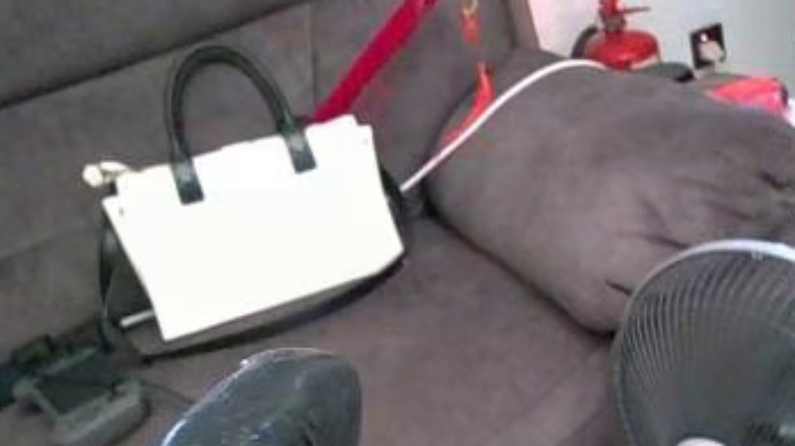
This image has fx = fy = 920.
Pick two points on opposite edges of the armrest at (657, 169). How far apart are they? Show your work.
True size: about 35.1 cm
Edges: (480, 248), (774, 117)
Size in pixels = sqrt((774 - 480)^2 + (248 - 117)^2) = 322 px
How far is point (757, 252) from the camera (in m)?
0.681
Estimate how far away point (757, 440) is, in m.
0.683
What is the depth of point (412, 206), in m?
1.202
